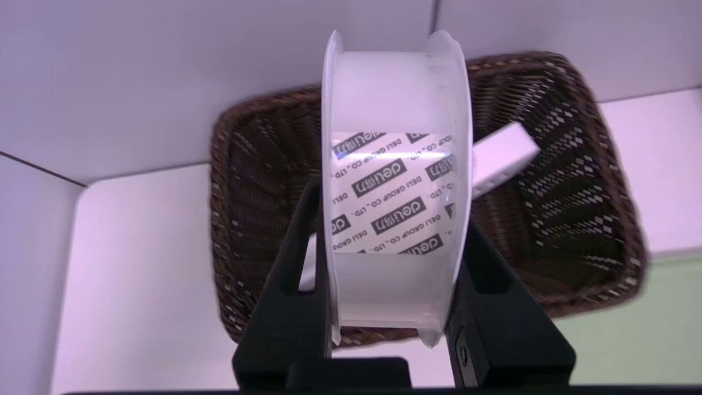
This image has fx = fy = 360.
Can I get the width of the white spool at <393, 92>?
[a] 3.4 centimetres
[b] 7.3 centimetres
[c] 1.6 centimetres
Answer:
a
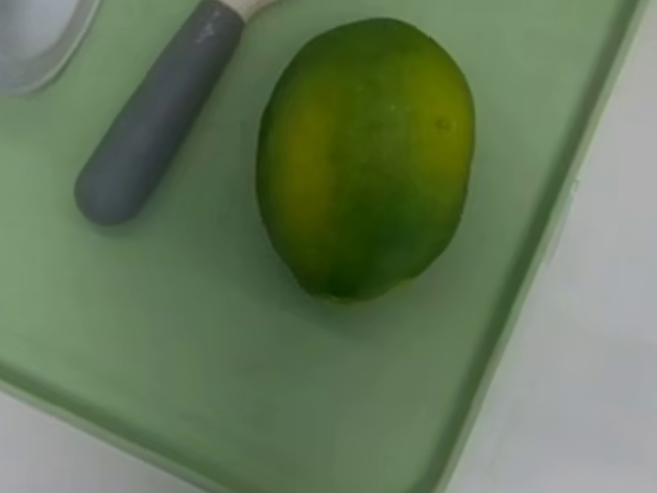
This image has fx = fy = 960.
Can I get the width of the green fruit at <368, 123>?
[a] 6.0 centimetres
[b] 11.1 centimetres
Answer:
a
